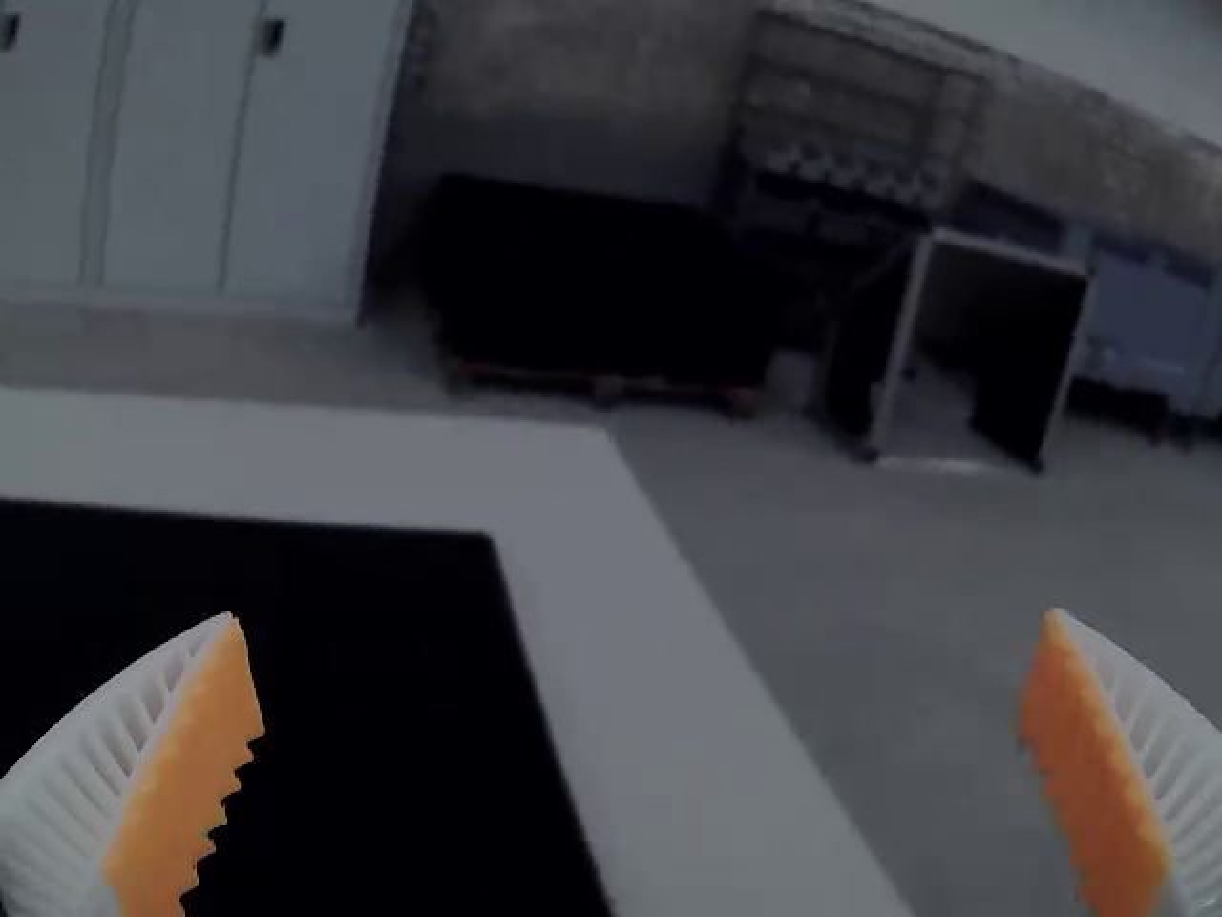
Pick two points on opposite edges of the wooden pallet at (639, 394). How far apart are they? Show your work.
True span: about 98.5 cm
Opposite edges: (446, 374), (759, 407)
Span in pixels = sqrt((759 - 446)^2 + (407 - 374)^2) = 315 px
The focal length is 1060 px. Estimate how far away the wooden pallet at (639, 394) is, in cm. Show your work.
Distance from the camera = focal length * true span / span in pixels = 1060 * 98.5 / 315 = 331.5 cm
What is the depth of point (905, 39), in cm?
357.2
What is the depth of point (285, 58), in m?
2.86
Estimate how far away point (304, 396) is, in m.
2.78
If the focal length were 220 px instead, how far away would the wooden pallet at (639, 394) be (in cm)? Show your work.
Distance from the camera = focal length * true span / span in pixels = 220 * 98.5 / 315 = 68.8 cm
